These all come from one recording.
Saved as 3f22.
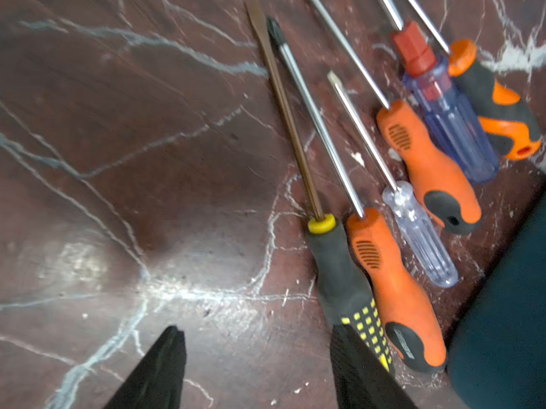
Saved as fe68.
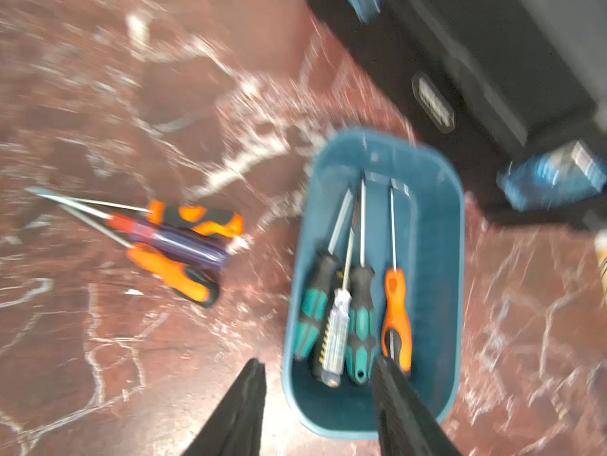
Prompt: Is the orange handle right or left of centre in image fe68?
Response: left

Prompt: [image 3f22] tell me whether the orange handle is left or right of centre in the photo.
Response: right

